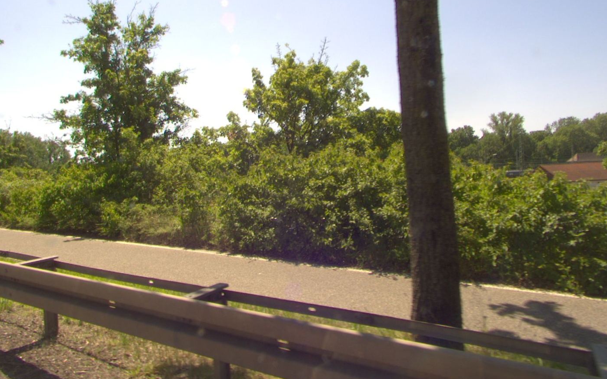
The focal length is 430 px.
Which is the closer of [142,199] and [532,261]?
[532,261]

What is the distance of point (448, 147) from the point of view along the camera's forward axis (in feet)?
8.47

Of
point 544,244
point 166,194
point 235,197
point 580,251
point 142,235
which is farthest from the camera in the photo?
point 166,194

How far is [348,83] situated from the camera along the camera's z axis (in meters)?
10.1

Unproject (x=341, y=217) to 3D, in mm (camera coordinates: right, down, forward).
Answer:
(544, 396, 6446)

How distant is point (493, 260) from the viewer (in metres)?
5.38

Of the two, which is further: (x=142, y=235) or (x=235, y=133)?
(x=235, y=133)

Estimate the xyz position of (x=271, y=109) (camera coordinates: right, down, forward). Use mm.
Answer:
(-670, -1571, 8615)

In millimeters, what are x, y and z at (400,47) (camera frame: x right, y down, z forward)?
(577, -823, 2611)

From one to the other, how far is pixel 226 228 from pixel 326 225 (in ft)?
5.55

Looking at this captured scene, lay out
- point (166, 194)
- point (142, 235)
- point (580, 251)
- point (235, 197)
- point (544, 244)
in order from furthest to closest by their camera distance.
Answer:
point (166, 194) → point (142, 235) → point (235, 197) → point (544, 244) → point (580, 251)

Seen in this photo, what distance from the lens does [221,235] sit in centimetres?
730

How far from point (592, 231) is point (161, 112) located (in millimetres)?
11088

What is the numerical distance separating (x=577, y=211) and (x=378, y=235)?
7.52ft

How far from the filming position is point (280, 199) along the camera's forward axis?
6.91 metres

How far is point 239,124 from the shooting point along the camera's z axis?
32.3ft

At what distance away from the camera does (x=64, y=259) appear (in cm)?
688

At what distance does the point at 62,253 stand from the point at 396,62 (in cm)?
700

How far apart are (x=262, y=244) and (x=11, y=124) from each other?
22.4 m

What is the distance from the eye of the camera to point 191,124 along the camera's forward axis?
490 inches

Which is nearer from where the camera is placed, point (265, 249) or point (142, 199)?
point (265, 249)

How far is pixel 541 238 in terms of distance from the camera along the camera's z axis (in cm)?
538

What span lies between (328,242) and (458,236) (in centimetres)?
357
